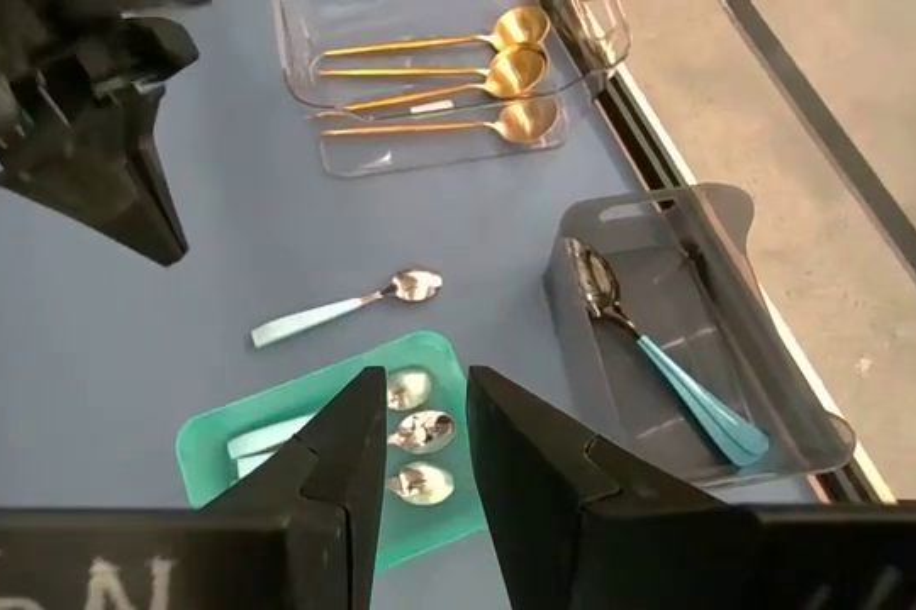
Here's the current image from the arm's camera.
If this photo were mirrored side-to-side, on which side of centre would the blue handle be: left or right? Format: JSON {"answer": "left"}
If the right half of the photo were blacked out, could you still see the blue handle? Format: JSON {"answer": "no"}
